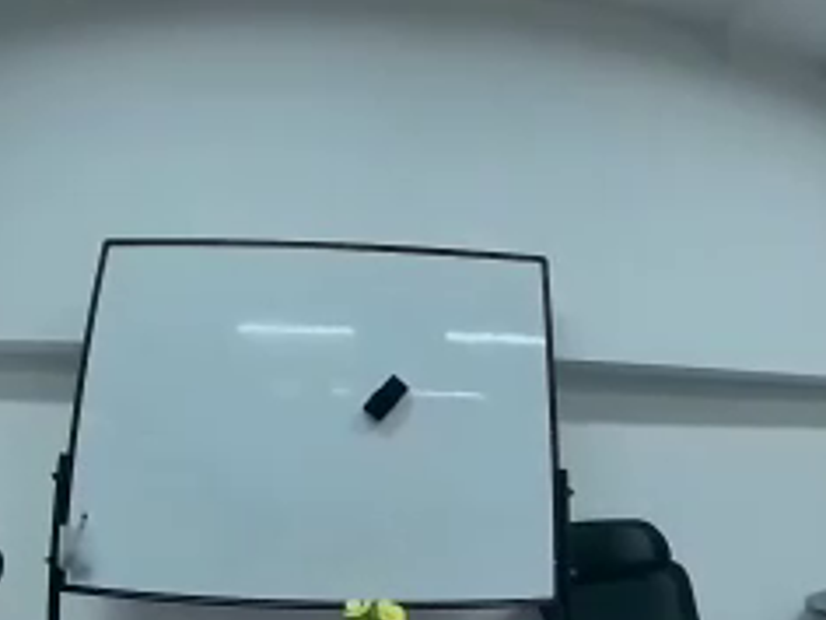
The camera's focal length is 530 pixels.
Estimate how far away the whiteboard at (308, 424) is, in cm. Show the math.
Physical span ≈ 88.3 cm
Opposite edges: (308, 246), (308, 604)
Apparent span = 604 - 246 = 358 px
Distance from the camera = focal length * physical span / apparent span = 530 * 88.3 / 358 = 130.7 cm
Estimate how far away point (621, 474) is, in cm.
160.5
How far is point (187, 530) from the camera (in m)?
1.146
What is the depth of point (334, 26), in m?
1.765
